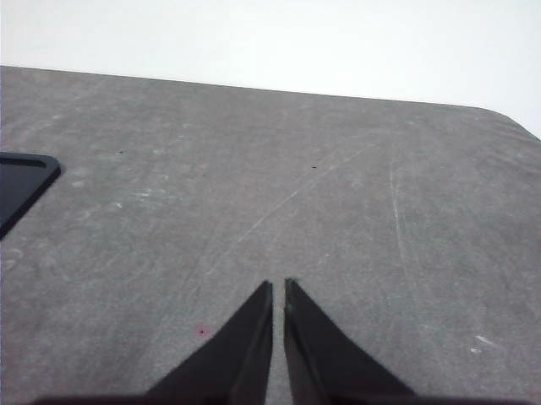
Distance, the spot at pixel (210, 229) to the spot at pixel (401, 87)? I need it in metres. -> ~0.509 meters.
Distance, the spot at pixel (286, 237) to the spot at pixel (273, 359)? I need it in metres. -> ~0.122 meters.
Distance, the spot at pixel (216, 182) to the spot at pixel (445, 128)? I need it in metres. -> ~0.407 meters.
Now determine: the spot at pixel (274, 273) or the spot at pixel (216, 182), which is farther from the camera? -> The spot at pixel (216, 182).
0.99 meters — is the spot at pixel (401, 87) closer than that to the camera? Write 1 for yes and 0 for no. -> 1
